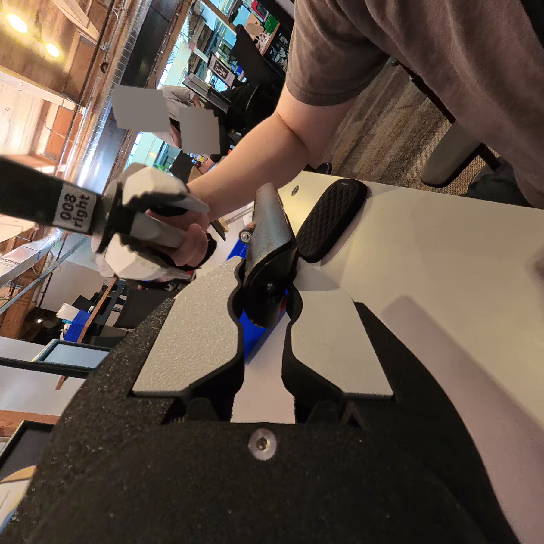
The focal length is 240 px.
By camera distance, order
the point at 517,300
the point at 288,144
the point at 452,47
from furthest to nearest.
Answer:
the point at 288,144
the point at 517,300
the point at 452,47

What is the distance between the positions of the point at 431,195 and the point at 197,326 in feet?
1.261

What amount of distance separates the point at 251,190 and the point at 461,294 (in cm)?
28.4

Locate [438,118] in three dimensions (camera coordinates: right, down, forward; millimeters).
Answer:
(899, -831, 1352)

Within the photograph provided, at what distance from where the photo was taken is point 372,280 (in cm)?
36.7

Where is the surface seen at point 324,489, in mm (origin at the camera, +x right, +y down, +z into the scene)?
(9, 39, 43)

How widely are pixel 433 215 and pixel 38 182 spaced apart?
432 millimetres

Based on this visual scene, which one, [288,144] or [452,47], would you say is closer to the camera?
[452,47]

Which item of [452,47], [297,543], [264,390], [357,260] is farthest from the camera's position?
[264,390]

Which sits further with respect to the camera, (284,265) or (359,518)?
(284,265)

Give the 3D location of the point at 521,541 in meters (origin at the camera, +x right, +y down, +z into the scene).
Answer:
(0.172, 0.187, 0.171)

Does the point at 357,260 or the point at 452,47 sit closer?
the point at 452,47

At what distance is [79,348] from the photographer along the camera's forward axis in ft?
3.137

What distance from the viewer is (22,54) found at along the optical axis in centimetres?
332.4

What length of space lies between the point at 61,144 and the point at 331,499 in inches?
273.57

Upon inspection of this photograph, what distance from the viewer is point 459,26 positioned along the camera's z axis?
0.181 metres

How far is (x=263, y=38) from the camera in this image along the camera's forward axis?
384.0 centimetres

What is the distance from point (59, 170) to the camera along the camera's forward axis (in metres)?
4.668

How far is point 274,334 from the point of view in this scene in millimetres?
514

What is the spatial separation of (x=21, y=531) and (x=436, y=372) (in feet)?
1.005

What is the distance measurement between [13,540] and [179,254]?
0.231 metres

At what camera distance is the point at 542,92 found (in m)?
0.181

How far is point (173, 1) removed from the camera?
15.617 ft
